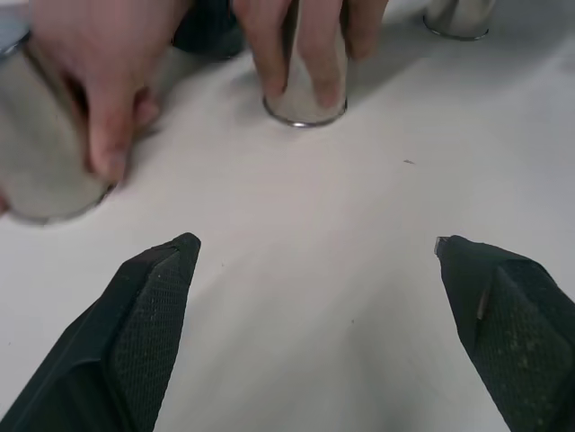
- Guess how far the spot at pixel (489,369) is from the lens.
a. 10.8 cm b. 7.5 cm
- b.
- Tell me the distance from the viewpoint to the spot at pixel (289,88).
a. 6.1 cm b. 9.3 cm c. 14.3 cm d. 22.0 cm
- d.
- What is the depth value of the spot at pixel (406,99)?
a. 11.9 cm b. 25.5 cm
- b.
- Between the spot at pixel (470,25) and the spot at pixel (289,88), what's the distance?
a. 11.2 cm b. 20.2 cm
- b.
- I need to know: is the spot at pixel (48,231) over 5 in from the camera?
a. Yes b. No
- a.
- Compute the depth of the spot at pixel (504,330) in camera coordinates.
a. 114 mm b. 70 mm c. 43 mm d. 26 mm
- b.
